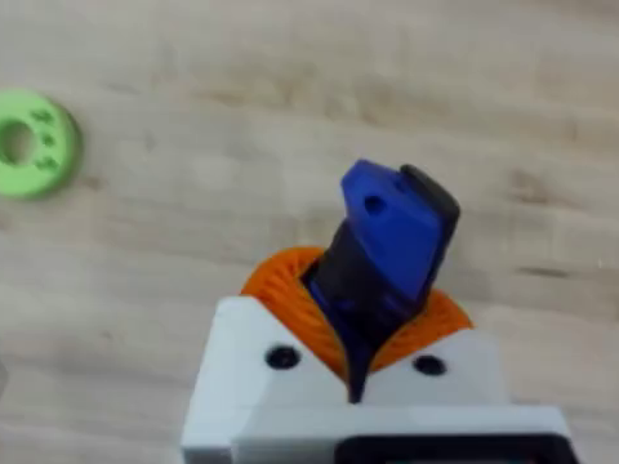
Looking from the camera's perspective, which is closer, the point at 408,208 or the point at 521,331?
the point at 408,208

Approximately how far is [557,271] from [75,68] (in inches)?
18.32

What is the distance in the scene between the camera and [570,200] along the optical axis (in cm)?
41.1

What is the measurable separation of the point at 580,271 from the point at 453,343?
0.334 meters

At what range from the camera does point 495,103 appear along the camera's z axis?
0.414m

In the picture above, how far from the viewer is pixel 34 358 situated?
0.428 meters

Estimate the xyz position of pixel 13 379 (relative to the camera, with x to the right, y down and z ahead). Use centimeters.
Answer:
(-25.6, 12.8, 42.8)

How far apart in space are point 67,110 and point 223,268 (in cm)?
19.6

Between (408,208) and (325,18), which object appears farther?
(325,18)

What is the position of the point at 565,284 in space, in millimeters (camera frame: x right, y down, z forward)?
(230, 47, 410)

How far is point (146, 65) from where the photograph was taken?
0.426 meters

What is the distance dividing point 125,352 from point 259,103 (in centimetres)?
24.9

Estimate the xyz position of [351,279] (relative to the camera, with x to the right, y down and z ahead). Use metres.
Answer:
(0.015, 0.016, 0.165)

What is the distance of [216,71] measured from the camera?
42.4 centimetres

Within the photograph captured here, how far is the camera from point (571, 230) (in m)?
0.410

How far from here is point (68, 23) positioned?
1.405 ft

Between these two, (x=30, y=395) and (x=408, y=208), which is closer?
(x=408, y=208)

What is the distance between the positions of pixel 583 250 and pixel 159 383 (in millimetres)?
394

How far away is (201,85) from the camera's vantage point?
1.392ft

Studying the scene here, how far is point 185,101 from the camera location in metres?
0.425

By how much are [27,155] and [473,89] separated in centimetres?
39.8
